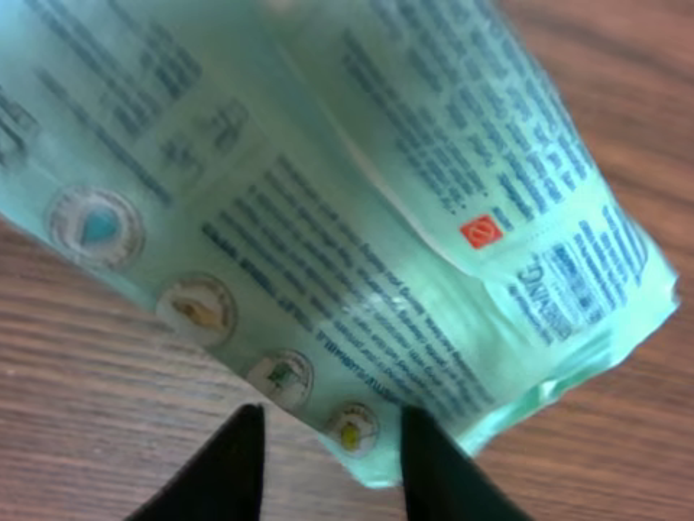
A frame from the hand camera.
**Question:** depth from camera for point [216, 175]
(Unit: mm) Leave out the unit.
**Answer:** 78

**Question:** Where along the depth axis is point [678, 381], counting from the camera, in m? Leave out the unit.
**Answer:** 0.119

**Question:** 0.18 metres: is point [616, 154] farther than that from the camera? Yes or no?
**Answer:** no

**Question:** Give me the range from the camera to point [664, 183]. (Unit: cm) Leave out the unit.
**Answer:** 10.1

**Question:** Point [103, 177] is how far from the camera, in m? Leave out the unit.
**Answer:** 0.078

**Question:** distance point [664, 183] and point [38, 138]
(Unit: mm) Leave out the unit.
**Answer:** 122

